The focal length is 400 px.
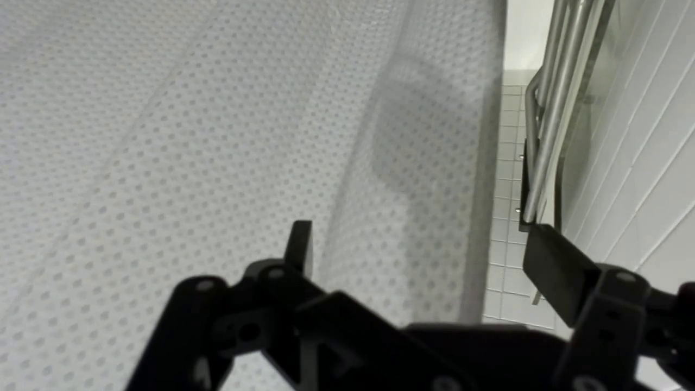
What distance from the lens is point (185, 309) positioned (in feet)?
0.32

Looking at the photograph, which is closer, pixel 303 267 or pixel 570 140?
pixel 303 267

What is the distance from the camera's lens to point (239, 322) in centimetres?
11.0

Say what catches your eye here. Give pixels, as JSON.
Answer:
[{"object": "curtain", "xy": [228, 152]}]

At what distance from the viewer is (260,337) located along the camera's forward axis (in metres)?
0.12

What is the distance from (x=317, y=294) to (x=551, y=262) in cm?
8.8

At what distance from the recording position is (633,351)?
81 mm

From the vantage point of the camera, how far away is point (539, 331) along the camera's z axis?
9.7 cm

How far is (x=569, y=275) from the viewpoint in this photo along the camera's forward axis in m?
0.13

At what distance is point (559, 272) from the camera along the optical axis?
137mm

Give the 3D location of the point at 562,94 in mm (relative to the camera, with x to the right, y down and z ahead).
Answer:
(371, -178, 692)

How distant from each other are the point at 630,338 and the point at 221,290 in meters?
0.10

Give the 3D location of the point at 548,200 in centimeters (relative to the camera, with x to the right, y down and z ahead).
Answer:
(44.7, 0.9, 89.4)

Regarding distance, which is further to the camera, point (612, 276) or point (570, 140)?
point (570, 140)

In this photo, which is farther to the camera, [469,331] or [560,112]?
[560,112]

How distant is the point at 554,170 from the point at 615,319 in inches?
32.95

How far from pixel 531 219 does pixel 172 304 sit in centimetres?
107.8

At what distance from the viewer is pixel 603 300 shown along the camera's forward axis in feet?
0.32
